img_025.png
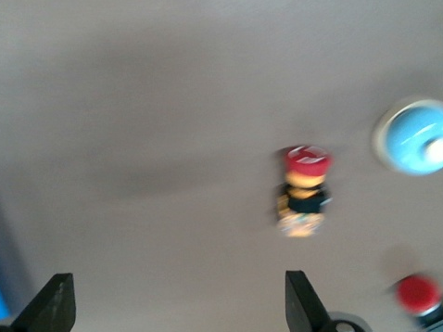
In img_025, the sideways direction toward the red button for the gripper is right.
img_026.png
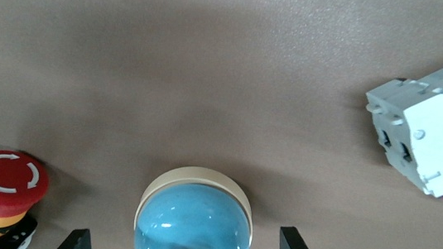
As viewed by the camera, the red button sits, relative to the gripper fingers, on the left.
